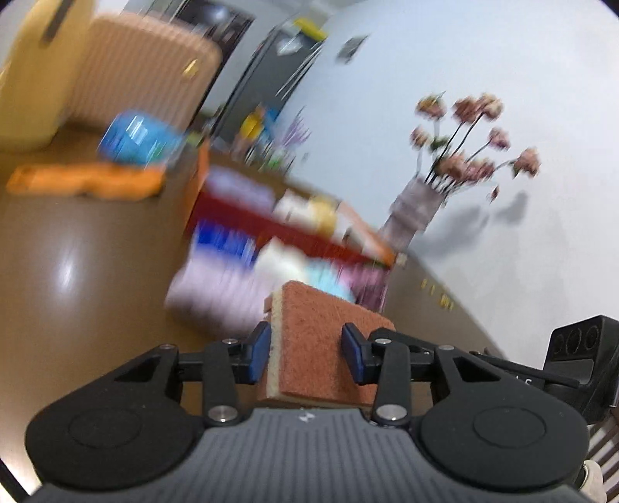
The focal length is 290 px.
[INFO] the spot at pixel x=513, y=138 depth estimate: 78 centimeters.
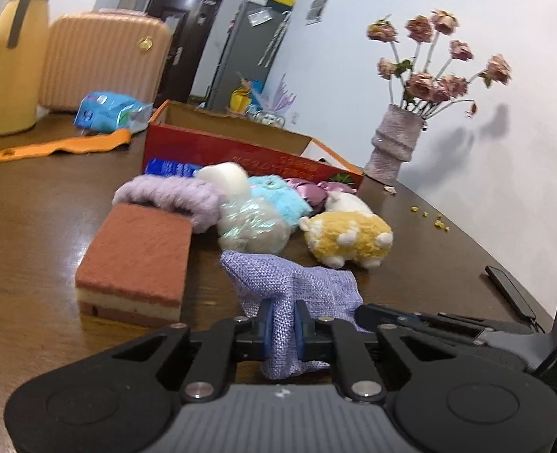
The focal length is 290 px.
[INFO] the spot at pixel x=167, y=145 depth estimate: 33 centimeters.
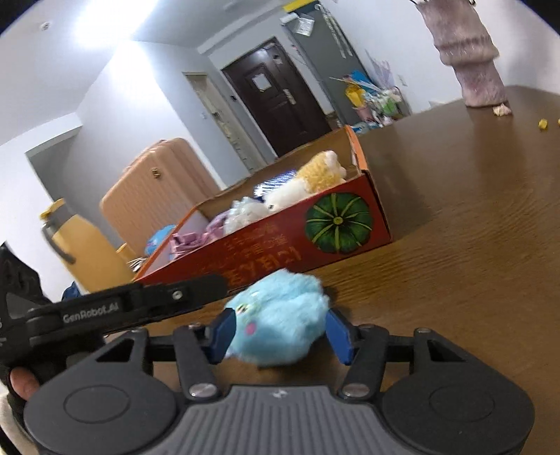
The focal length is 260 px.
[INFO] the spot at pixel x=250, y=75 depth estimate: 390 centimeters.
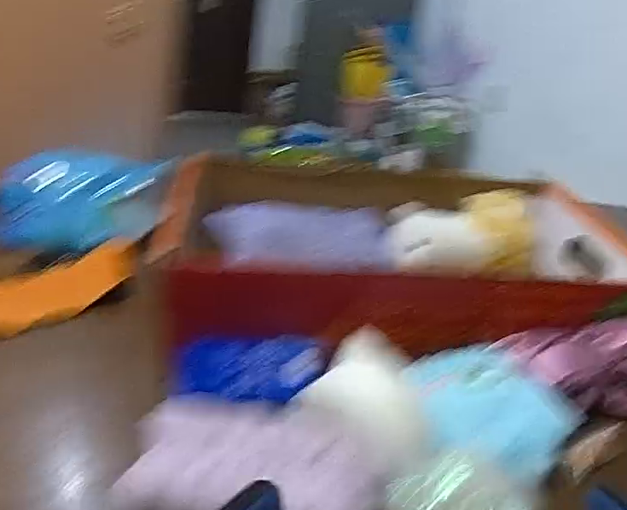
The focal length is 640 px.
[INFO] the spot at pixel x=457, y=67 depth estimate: 243 centimeters.
